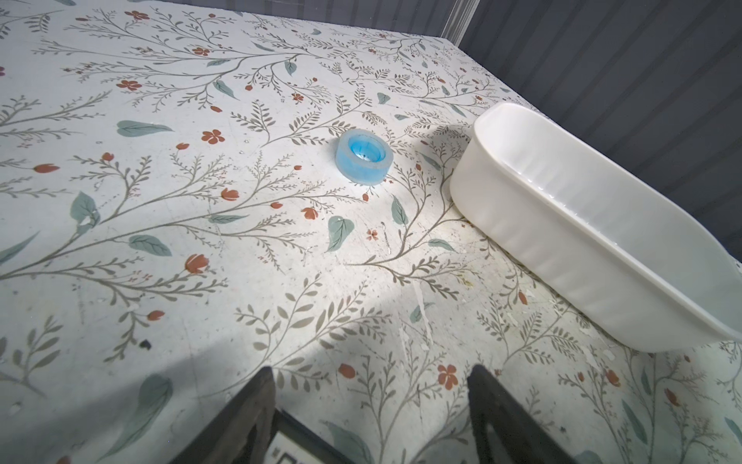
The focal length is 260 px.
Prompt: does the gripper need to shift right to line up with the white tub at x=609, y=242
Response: yes

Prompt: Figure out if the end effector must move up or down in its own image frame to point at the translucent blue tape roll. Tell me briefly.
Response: Move the hand up.

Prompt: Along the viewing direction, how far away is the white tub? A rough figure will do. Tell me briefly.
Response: Estimated at 7 in.

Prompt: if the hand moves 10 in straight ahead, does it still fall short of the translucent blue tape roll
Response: no

